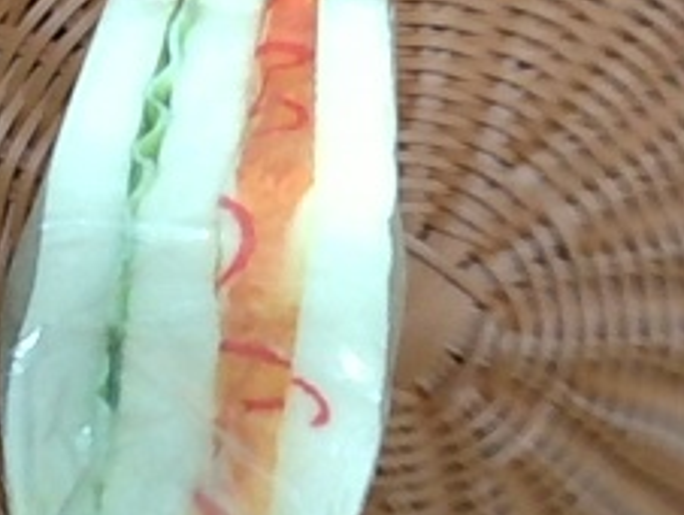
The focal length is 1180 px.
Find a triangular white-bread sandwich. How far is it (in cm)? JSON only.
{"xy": [198, 371], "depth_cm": 14.6}
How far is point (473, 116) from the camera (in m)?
0.253
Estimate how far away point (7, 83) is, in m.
0.247
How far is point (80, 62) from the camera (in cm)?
24.8
